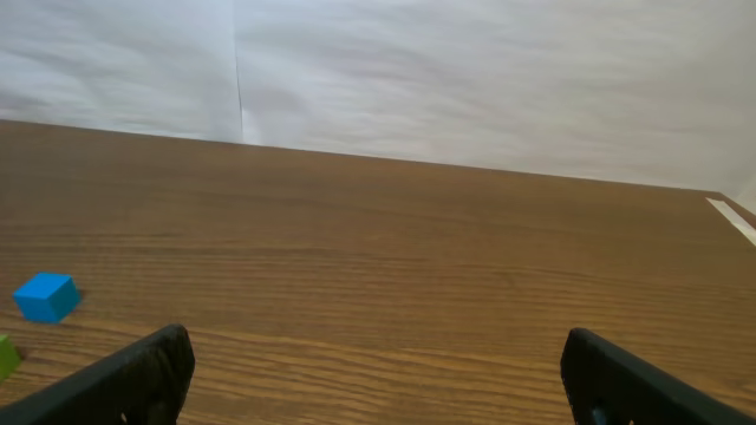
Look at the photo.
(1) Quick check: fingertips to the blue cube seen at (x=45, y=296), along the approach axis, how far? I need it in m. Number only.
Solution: 0.149
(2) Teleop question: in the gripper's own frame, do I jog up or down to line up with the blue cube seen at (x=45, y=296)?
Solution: down
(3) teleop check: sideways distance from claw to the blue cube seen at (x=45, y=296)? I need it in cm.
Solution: left by 25.4
